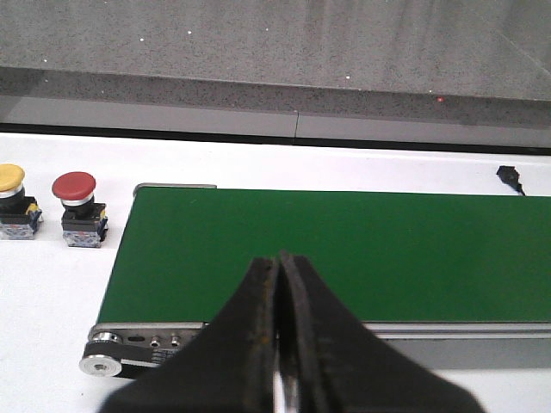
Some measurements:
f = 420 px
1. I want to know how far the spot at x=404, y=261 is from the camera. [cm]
Close to 36.7 cm.
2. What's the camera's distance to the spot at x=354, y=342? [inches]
2.8 in, roughly.
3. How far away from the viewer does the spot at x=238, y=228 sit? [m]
Around 0.383 m.
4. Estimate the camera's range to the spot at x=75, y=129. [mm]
The depth is 590 mm.
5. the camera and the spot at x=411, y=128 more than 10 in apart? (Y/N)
Y
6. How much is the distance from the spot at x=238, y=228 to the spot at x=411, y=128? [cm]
Estimated: 34.4 cm.
